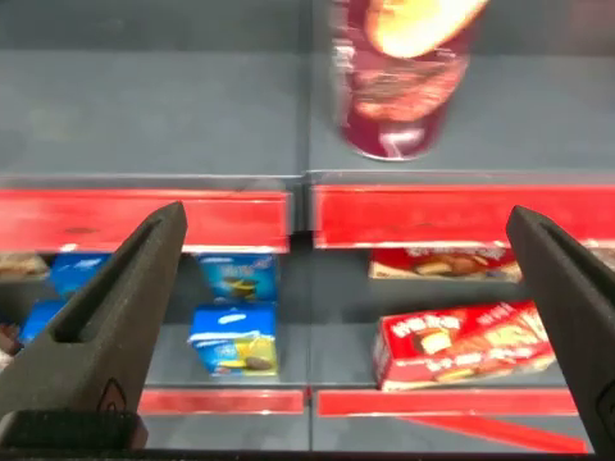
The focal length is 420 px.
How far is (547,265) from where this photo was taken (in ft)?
0.329

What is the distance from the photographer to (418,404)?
51.2 centimetres

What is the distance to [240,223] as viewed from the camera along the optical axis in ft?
0.807

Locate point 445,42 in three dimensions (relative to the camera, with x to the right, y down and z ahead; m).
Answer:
(0.062, -0.085, 0.187)

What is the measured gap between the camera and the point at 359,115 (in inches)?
8.91

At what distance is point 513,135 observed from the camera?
25.5 cm

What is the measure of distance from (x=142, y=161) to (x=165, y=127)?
32 mm

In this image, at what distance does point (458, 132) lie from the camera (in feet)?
0.840

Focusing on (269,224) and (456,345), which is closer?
(269,224)

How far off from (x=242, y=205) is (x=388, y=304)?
1.242 feet

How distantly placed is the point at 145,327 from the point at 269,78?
241 mm

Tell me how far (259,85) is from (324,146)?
0.078 meters

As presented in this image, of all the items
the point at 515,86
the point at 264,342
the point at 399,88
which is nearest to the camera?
the point at 399,88

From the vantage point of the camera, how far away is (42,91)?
0.295 m

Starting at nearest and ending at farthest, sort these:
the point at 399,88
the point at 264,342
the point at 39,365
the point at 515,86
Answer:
1. the point at 39,365
2. the point at 399,88
3. the point at 515,86
4. the point at 264,342

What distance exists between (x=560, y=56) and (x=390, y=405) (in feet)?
1.359

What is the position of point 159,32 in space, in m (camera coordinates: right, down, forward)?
(-0.118, -0.159, 0.337)

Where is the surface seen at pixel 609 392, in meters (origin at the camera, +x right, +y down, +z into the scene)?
(0.058, 0.031, 0.078)

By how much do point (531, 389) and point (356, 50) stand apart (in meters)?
0.487

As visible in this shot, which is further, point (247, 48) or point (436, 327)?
point (436, 327)

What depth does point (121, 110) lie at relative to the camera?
0.919 feet

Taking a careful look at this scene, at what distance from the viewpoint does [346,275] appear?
23.50 inches

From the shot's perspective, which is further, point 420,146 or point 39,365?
point 420,146
